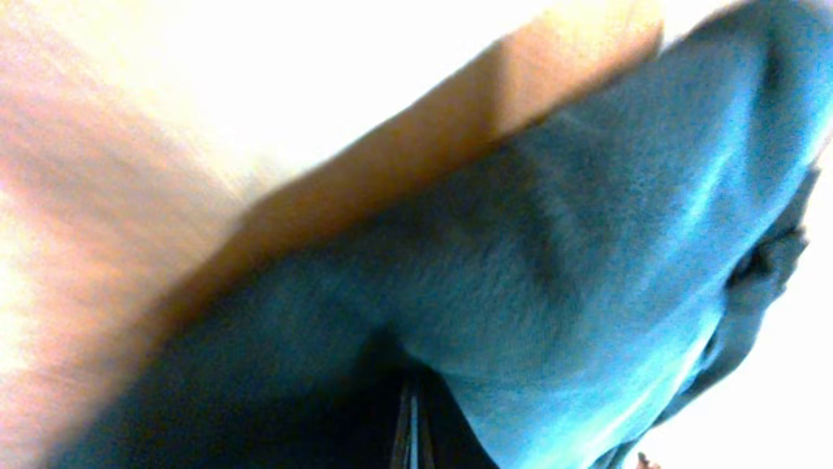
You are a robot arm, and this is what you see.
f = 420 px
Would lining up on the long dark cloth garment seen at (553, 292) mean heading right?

yes

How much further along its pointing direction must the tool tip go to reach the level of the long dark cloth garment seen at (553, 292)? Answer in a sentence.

The forward offset of the long dark cloth garment seen at (553, 292) from the gripper's fingertips along the gripper's pointing direction is 2.3 centimetres.

